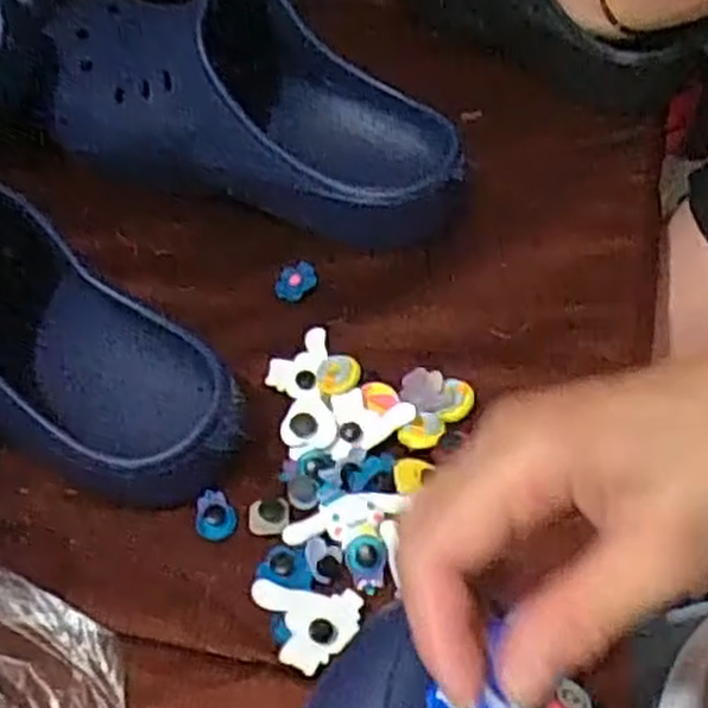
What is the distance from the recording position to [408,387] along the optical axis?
471 millimetres

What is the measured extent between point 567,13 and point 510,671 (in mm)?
498

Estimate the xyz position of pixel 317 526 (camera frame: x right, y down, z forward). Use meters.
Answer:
(-0.017, 0.081, 0.420)

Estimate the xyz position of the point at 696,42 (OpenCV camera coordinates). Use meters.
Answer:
(0.220, -0.200, 0.576)

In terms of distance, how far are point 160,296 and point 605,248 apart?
0.26 m

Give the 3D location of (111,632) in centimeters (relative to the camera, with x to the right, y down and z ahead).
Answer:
(-10.7, 12.3, 39.8)

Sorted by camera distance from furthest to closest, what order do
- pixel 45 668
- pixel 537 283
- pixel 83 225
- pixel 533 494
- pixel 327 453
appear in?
pixel 83 225, pixel 537 283, pixel 327 453, pixel 45 668, pixel 533 494

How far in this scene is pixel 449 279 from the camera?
20.23 inches

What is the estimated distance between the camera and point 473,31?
657mm

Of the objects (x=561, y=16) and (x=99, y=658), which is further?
(x=561, y=16)

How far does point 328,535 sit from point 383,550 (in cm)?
2.7

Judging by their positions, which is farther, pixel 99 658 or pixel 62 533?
pixel 62 533

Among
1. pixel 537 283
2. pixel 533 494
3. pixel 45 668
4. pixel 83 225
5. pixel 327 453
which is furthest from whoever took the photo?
pixel 83 225

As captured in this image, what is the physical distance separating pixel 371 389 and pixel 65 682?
0.20 metres

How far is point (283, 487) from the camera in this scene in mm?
440

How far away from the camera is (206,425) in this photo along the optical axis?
1.392 feet

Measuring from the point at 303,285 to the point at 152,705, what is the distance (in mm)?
243

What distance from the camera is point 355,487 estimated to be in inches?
16.90

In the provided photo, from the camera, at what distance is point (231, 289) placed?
1.770ft

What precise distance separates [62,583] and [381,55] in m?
0.49

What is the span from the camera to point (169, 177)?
0.57 meters

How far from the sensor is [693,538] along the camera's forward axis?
0.23 m

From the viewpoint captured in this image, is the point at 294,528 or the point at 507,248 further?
the point at 507,248
